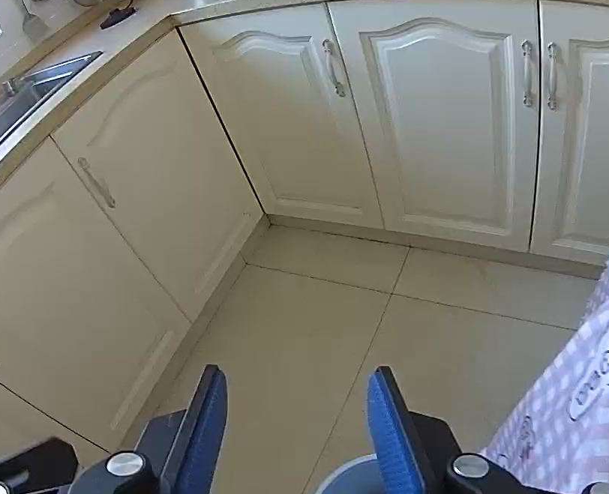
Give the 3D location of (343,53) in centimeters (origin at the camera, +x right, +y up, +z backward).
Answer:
(8.1, 40.2, -90.0)

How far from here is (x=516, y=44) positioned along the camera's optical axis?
71.1cm

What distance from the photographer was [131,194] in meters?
0.985

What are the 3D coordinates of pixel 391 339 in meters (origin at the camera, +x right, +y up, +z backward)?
(0.222, -0.235, -1.144)

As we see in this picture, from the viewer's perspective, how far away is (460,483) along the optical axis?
0.073 meters

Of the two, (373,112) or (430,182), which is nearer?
(373,112)

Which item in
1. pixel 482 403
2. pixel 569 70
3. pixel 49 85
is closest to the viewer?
pixel 569 70

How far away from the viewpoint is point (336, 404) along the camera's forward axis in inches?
42.13

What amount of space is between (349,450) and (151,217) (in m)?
0.713

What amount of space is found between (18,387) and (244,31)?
901 mm

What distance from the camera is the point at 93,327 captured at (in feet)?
3.077

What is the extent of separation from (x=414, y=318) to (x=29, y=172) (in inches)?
37.70

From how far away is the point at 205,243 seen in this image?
4.082 ft

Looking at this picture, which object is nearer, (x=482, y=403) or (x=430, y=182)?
(x=482, y=403)

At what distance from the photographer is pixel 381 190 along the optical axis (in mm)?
1176

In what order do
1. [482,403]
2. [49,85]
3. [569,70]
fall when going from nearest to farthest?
[569,70], [482,403], [49,85]

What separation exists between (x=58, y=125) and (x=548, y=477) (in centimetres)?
93.4

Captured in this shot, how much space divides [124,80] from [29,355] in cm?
61.1

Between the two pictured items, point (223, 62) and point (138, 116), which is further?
point (223, 62)

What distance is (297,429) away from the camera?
1.049 m

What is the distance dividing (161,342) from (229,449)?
12.85 inches

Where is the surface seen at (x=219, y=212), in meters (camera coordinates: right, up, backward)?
(-0.238, 0.098, -1.282)

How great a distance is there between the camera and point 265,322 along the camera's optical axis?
4.251ft
